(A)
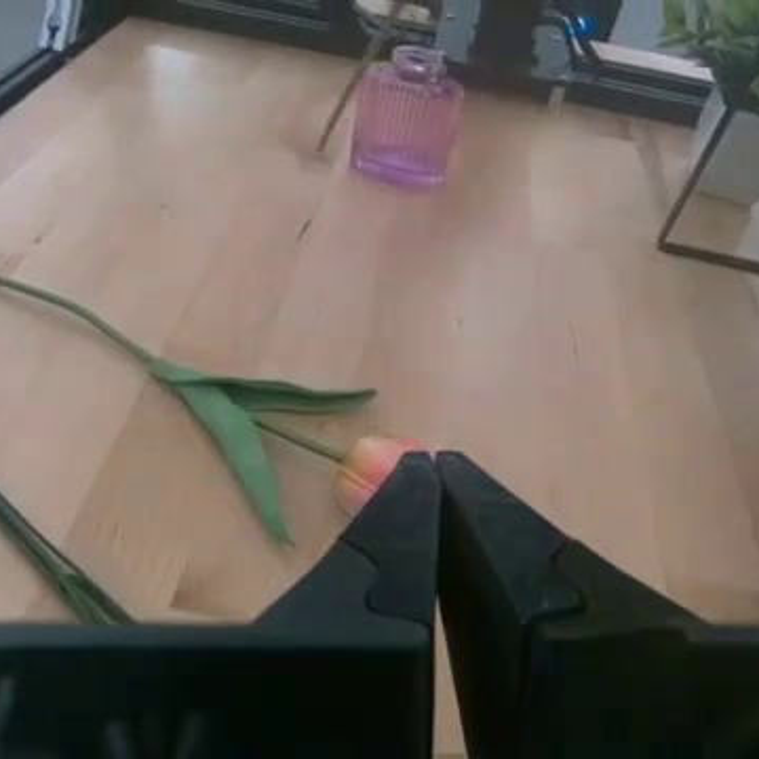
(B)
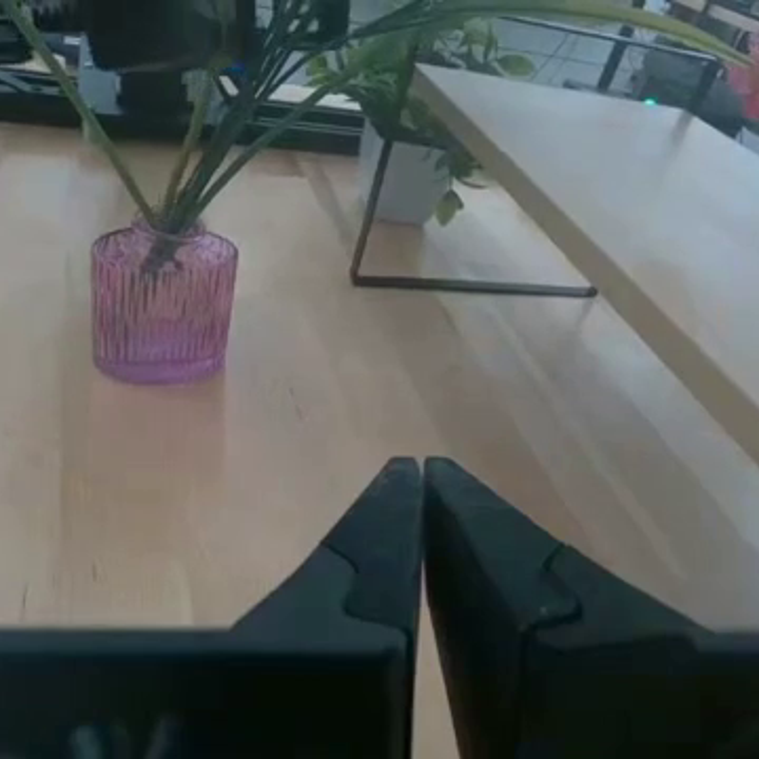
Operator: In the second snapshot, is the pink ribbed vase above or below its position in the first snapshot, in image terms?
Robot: below
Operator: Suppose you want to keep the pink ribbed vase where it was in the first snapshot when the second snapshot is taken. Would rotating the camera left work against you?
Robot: no
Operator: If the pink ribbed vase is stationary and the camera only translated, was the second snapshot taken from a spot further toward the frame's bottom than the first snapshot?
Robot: no
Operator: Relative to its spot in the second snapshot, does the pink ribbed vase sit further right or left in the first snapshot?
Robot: right
